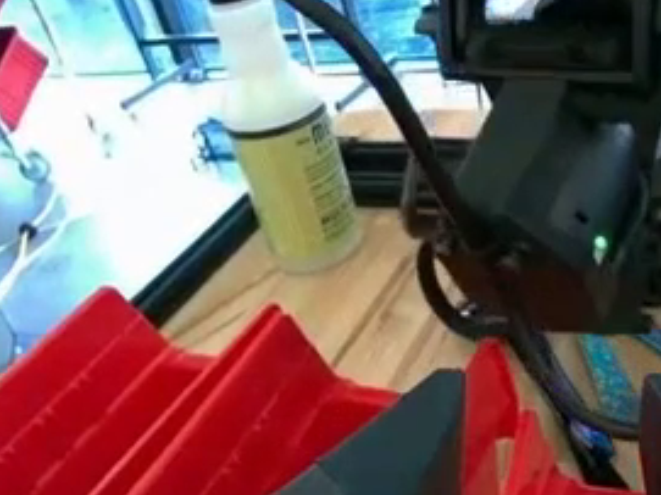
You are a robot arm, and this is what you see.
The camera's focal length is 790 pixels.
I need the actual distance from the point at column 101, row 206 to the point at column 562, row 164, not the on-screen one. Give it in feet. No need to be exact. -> 11
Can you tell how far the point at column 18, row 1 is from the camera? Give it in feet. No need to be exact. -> 13
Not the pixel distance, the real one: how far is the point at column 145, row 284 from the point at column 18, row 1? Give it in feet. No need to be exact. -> 12
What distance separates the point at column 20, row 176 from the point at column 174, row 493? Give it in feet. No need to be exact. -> 12
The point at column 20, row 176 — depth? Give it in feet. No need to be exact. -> 12
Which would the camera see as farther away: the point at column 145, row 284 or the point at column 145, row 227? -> point at column 145, row 227
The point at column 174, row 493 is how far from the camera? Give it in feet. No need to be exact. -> 1
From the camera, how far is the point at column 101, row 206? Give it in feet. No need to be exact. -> 11
